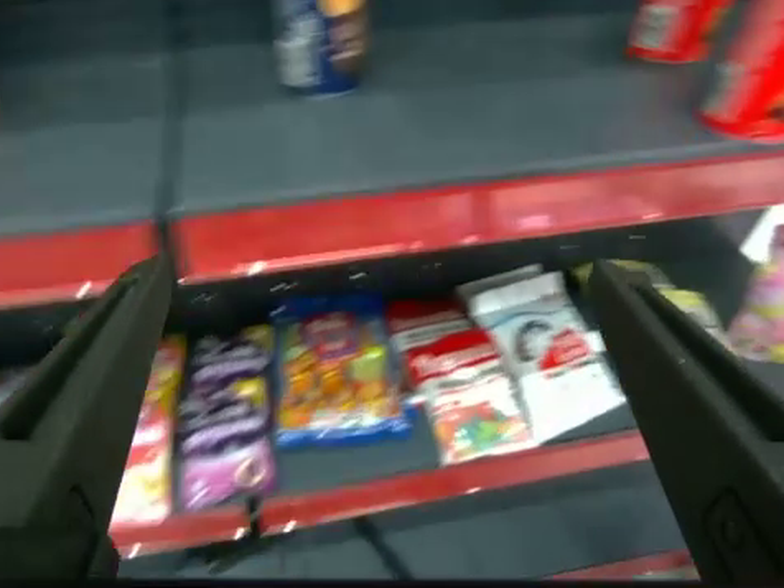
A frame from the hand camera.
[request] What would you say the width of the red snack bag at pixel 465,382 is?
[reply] 11.4 centimetres
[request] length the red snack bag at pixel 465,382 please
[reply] 16.2 centimetres
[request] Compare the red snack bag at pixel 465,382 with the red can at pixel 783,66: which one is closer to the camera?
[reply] the red can
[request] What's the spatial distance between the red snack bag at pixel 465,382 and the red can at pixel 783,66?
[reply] 44.2 centimetres
